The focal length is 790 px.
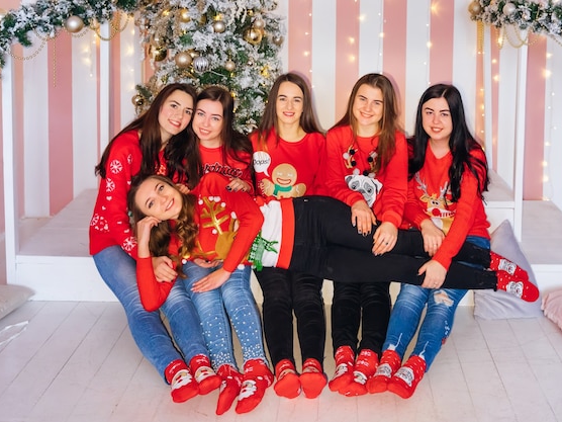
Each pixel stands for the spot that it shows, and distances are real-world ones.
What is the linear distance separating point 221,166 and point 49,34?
2.93 ft

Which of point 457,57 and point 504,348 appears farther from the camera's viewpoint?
point 457,57

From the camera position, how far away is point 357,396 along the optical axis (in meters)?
2.60

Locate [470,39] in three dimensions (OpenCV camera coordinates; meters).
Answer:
(1.09, -0.99, 4.56)

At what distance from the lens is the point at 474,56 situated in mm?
4575

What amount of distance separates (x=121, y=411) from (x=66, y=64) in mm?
2683

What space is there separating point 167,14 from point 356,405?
2.09m

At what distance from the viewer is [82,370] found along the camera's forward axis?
282cm

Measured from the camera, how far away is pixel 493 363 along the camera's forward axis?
9.33ft

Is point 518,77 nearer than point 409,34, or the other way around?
point 518,77

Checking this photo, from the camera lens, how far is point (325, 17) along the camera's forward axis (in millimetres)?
4584

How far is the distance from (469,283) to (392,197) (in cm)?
44

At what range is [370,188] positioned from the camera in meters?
3.16

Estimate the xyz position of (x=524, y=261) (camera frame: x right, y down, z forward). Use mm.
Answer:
(1012, 210, 3285)

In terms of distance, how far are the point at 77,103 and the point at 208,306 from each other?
7.42 feet

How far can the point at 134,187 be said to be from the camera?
297 cm

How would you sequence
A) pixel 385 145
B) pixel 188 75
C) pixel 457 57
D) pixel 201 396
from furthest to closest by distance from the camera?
1. pixel 457 57
2. pixel 188 75
3. pixel 385 145
4. pixel 201 396

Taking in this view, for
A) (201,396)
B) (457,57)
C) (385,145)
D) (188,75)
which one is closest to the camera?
(201,396)

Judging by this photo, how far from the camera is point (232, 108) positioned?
3262 millimetres

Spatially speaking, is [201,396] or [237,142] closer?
[201,396]

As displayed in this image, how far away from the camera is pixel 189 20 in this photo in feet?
12.0

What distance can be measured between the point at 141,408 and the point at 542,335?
1572 mm

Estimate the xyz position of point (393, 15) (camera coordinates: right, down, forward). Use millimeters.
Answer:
(652, -1129, 4572)
